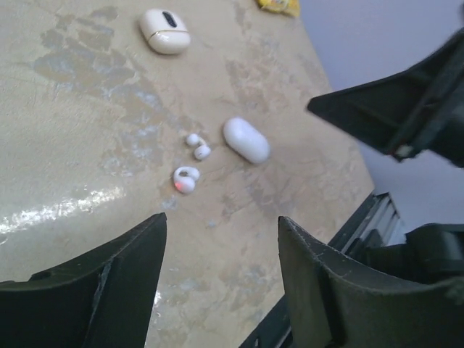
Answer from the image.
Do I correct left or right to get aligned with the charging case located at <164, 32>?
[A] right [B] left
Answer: [B]
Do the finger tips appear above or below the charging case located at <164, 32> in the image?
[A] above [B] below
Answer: [B]
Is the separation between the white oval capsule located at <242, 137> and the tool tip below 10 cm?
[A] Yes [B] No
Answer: [B]
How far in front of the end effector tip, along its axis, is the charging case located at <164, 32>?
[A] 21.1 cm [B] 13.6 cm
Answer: [A]
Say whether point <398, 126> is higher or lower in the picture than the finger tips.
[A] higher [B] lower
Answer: [A]
